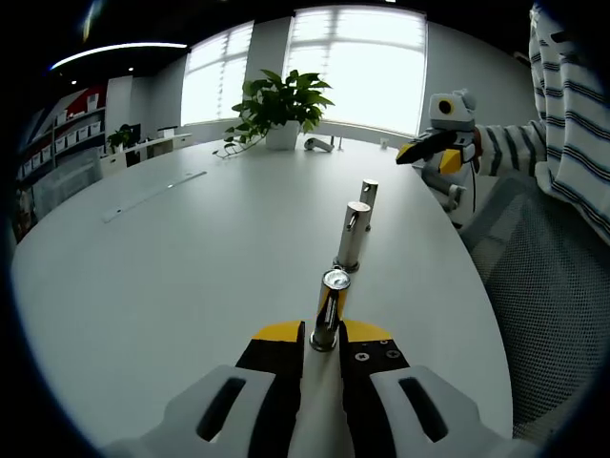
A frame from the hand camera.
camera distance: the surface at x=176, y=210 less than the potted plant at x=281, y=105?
yes
